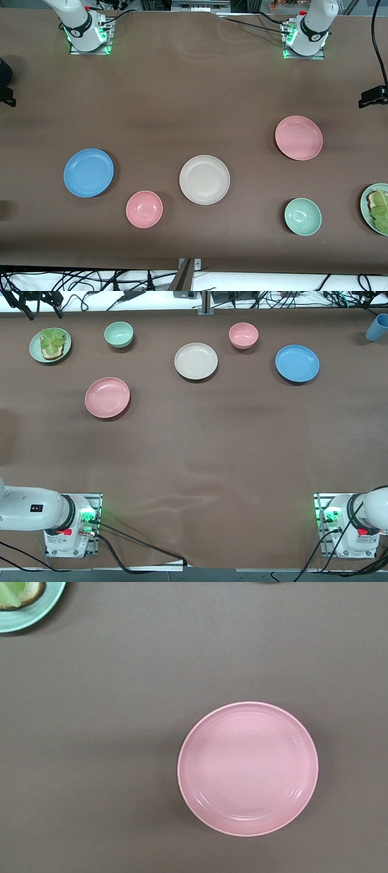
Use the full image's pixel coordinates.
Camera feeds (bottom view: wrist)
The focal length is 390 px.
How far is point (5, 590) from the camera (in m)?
0.45
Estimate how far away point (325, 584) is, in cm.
50.2
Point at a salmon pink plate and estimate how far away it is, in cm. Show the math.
Position in the image: (249, 768)
Edges: (177, 769), (318, 769)
Size in pixels = 318 - 177 = 141 px
True size ≈ 19.8 cm
Distance = focal length * true size / size in pixels = 390 * 19.8 / 141 = 54.8 cm
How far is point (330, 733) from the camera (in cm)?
56.3
